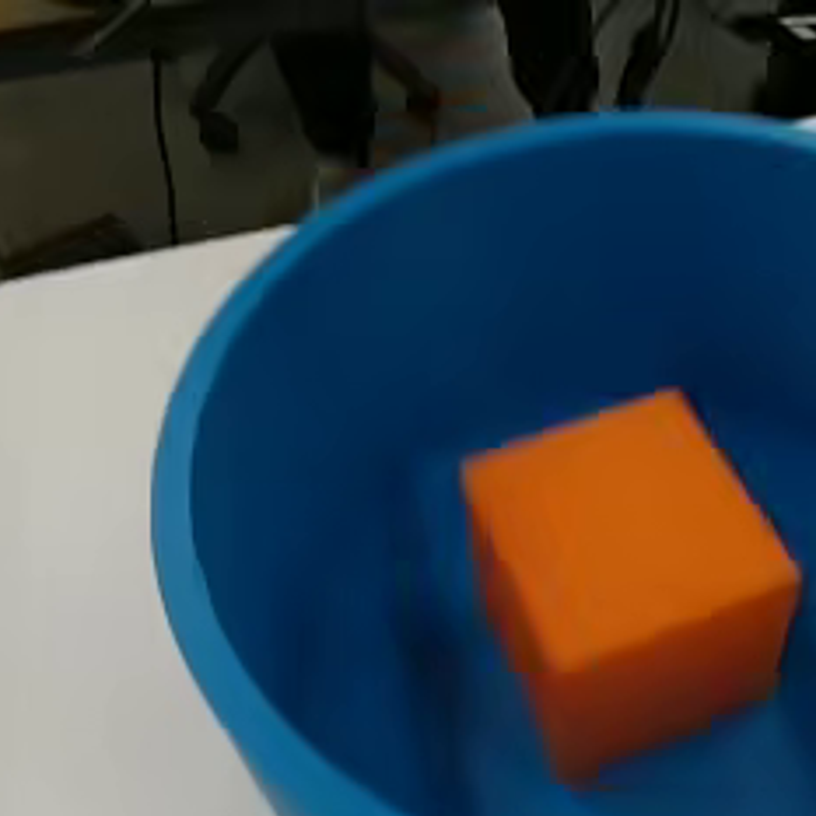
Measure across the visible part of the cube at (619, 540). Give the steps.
Actual span: about 7.3 cm
Opposite edges: (569, 426), (701, 728)
Span in the image = sqrt((701 - 569)^2 + (728 - 426)^2) = 330 px
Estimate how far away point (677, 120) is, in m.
0.233
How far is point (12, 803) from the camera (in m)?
0.250
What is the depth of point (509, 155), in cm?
23.3
